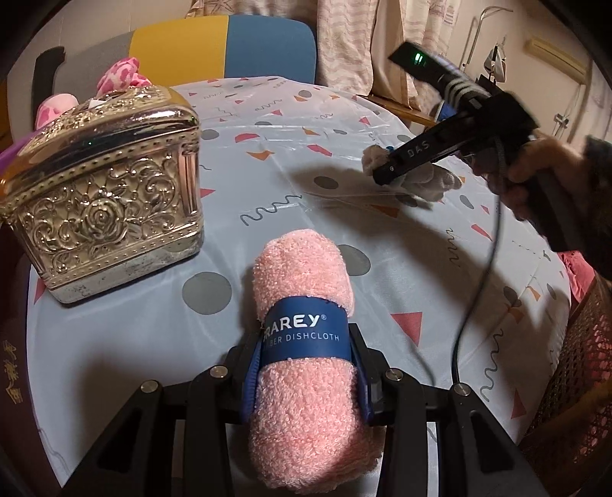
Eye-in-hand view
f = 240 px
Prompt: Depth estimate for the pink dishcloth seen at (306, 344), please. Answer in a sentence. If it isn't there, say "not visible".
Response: It's 8.4cm away.

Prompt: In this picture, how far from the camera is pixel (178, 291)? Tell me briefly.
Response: 12.7cm or so.

